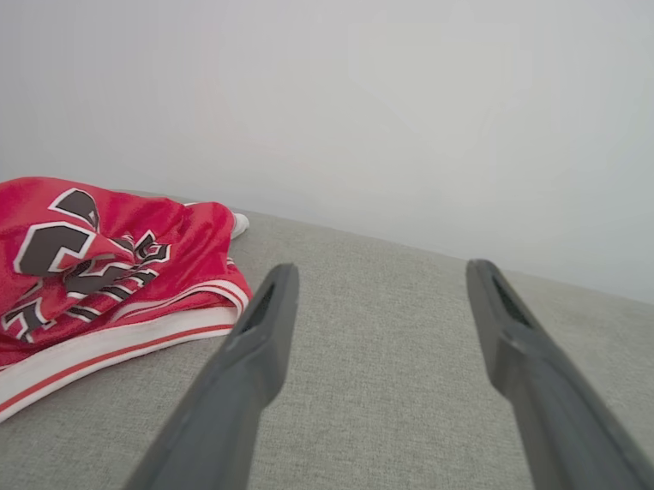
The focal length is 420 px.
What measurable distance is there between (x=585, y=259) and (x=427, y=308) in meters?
0.437

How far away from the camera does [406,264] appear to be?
437 mm

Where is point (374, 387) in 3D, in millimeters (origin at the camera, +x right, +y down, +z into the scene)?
(32, 96, 288)

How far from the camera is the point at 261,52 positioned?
1.773 ft

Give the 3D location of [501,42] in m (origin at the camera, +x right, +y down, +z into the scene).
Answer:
(0.225, -0.263, 0.503)

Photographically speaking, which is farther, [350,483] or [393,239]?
[393,239]

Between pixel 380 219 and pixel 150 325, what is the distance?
41.9 cm

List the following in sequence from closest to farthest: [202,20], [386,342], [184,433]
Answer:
1. [184,433]
2. [386,342]
3. [202,20]

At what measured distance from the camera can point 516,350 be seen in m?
0.073

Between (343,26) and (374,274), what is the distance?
32.3 centimetres

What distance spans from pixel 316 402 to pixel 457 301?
0.178 meters

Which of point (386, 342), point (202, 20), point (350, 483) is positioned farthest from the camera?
point (202, 20)

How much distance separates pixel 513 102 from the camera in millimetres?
539

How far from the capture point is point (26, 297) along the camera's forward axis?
0.262 m

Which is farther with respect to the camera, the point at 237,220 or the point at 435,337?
the point at 237,220

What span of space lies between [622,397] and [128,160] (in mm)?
657

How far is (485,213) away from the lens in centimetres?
62.4

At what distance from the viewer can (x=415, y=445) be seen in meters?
0.257

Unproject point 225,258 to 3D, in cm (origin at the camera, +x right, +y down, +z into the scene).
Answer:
(-7.8, 1.0, 34.2)

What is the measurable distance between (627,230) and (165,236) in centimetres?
66.5

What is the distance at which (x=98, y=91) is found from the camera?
1.937ft

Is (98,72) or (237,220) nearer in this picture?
(237,220)

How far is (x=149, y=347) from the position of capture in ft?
0.920
